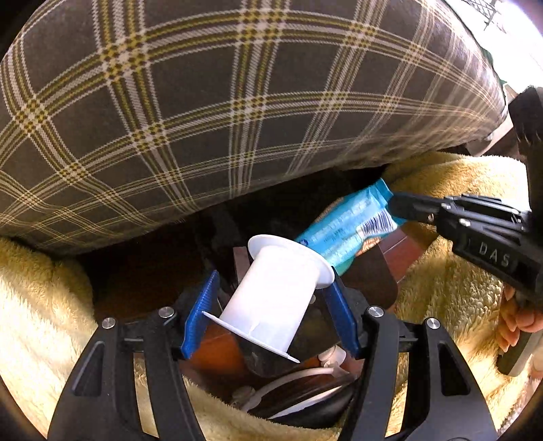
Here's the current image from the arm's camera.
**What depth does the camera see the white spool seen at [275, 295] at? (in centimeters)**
About 8.5 cm.

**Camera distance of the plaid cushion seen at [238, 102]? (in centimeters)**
About 6.9 cm.

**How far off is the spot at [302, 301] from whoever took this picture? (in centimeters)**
About 9.0 cm.

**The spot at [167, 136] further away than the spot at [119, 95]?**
Yes.

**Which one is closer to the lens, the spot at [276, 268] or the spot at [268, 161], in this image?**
The spot at [276, 268].

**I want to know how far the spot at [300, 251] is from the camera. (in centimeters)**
About 9.7 cm.

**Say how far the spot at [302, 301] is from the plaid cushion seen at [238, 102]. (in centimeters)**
About 8.8 cm.

